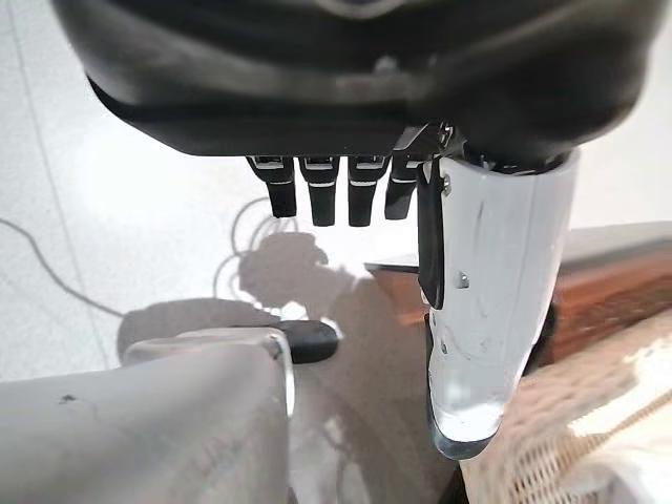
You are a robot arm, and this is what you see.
Q: Checking: how far is point (72, 97) from point (203, 293)? Use inches.
A: Approximately 13.5 inches.
Q: If I'm looking through this camera, how far away is point (34, 273)? Use inches.
A: Approximately 18.9 inches.
Q: distance camera point (6, 185)
Use inches.
A: Approximately 18.8 inches.
